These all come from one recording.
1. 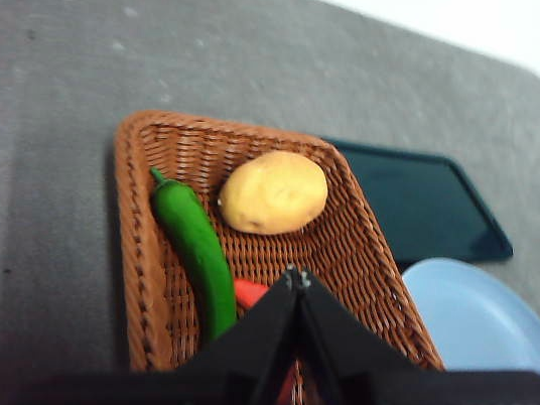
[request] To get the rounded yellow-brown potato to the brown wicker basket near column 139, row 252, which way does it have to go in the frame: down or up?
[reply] Down
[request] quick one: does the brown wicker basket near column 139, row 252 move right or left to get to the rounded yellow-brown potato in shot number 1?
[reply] Right
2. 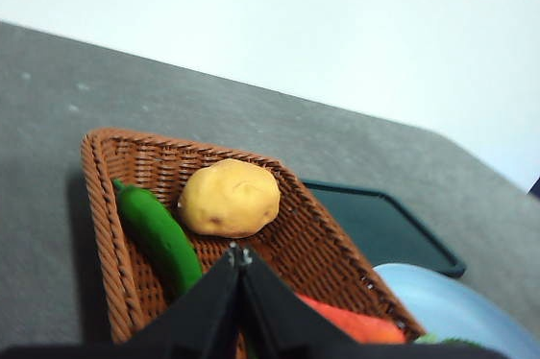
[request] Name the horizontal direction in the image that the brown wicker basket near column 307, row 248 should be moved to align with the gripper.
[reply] Left
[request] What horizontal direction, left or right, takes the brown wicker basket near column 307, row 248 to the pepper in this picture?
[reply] Left
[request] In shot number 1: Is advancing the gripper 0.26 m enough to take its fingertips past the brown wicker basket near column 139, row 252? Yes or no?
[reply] Yes
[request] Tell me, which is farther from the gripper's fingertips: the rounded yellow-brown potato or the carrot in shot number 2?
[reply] The rounded yellow-brown potato
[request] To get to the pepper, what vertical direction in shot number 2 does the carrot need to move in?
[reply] Up
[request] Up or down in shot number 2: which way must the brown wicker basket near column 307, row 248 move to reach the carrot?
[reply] Down
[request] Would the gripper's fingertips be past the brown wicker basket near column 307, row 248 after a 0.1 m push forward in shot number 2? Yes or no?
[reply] No
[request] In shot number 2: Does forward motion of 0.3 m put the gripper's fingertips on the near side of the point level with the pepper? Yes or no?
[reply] No
